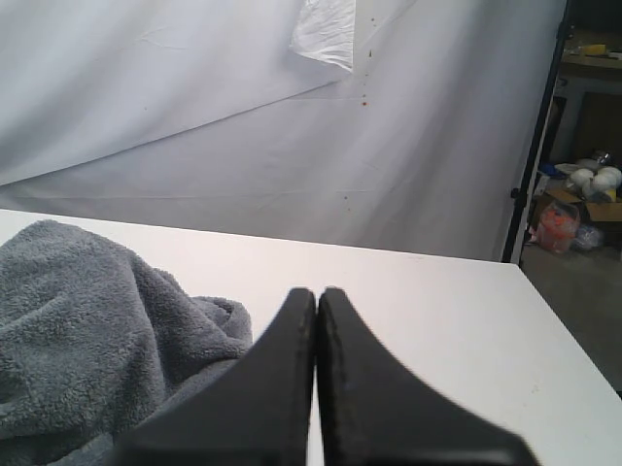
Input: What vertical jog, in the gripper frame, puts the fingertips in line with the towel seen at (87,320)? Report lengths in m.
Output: down: 0.11
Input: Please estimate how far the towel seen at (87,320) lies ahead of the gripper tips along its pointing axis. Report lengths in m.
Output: 0.18
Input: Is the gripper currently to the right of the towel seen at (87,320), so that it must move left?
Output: Yes
